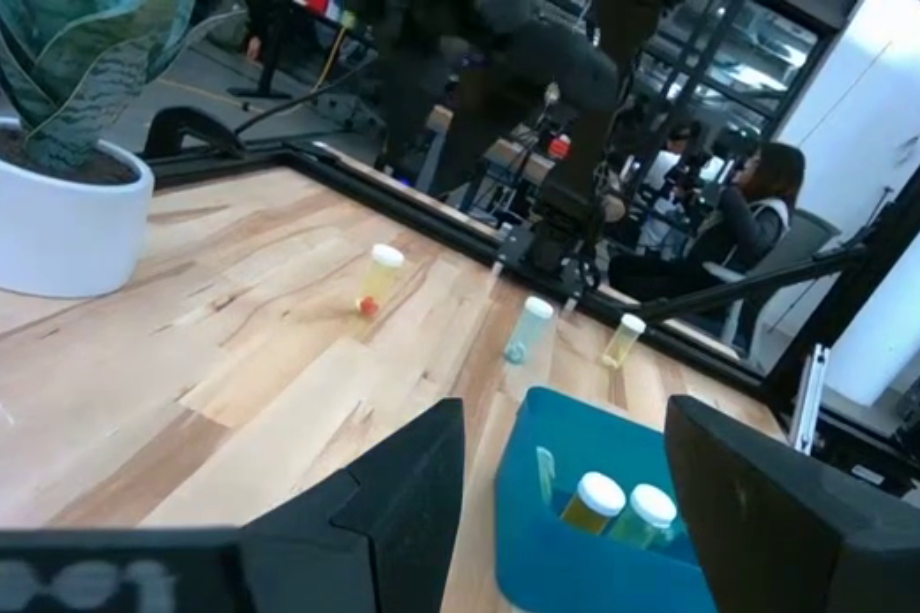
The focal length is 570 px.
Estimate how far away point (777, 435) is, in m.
0.72
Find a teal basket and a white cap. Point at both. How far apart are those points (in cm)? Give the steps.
Teal basket: pixel (608, 585), depth ≈ 30.4 cm
White cap: pixel (599, 493), depth ≈ 31.9 cm
Gap in the image plane ≈ 4.5 cm
Depth gap = 31.9 - 30.4 = 1.5 cm
Distance = √(gap in the image plane² + depth gap²) = √(4.5² + 1.5²) = 4.7 cm
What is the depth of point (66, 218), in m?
0.33
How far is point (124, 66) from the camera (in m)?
0.30
